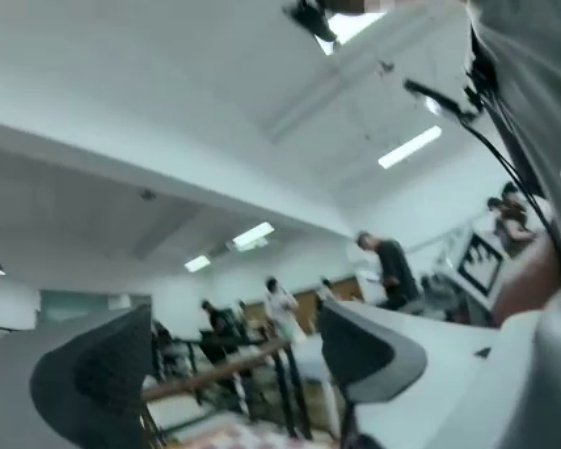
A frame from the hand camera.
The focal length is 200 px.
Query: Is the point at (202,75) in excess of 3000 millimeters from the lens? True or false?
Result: False
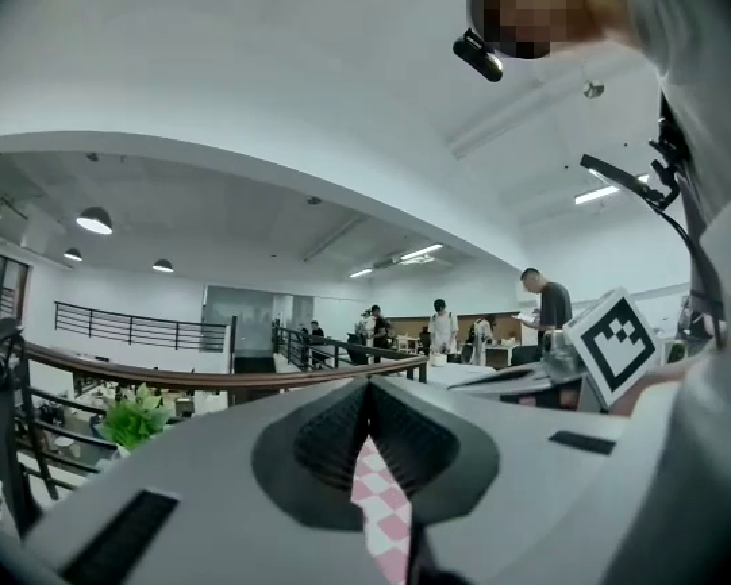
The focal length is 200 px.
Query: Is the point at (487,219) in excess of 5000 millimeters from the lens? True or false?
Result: False
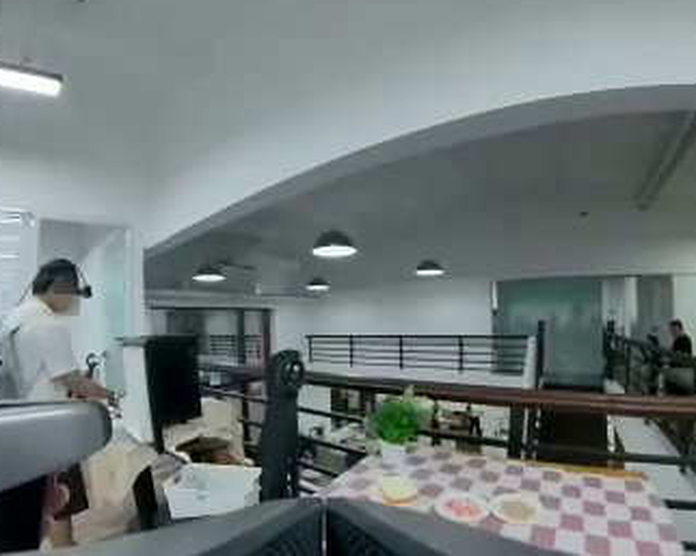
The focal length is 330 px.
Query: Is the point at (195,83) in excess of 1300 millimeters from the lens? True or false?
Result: True
